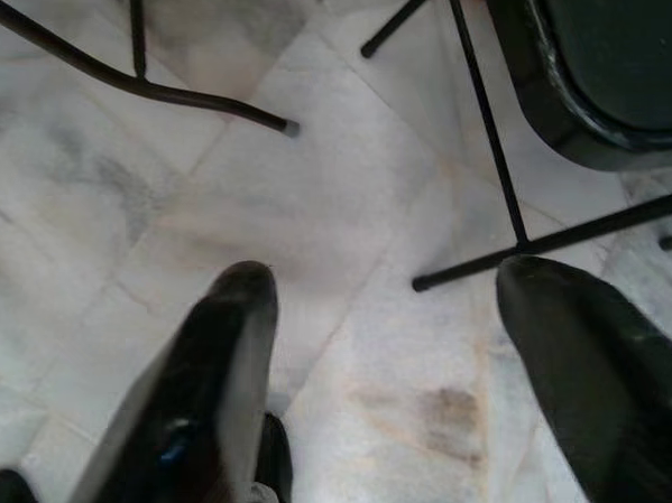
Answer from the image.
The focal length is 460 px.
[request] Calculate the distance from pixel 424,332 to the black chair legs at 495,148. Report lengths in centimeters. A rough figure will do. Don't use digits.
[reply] Twenty-eight centimetres
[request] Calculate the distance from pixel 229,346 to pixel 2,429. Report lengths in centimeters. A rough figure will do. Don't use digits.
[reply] Seventy-three centimetres
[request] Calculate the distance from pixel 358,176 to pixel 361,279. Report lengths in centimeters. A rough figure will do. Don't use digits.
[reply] Seventeen centimetres
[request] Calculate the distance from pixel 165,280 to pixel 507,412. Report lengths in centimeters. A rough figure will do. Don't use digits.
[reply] Fifty-four centimetres
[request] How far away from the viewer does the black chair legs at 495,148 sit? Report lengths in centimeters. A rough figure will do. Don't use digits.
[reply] Fifty-five centimetres
